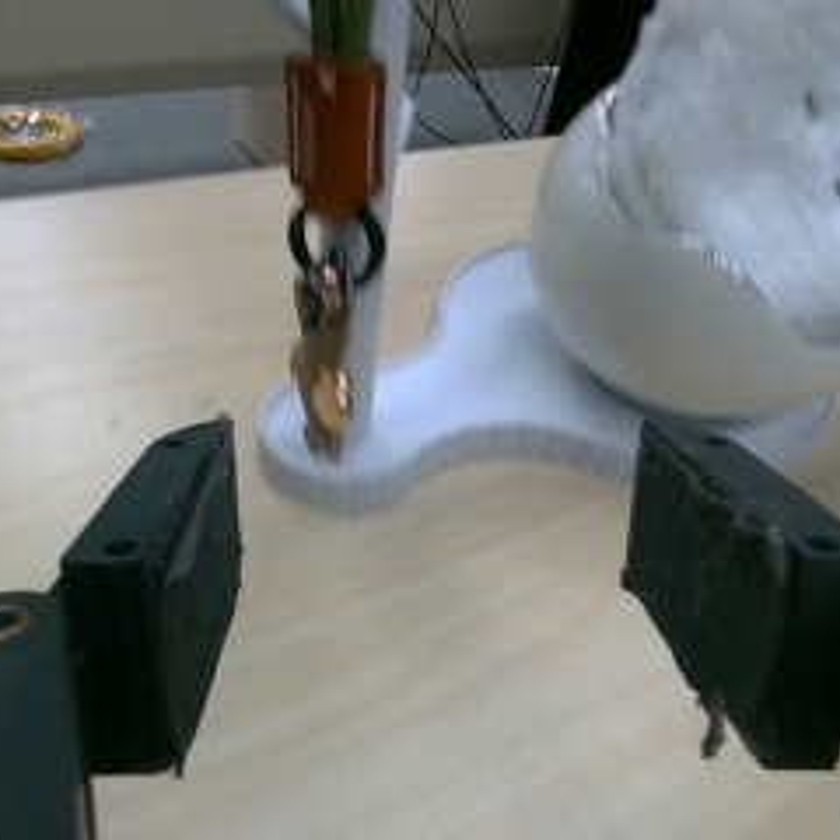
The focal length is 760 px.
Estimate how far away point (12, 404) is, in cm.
28.0
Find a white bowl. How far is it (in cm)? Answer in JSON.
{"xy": [659, 316], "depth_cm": 23.4}
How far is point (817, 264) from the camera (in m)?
0.231
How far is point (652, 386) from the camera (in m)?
0.258
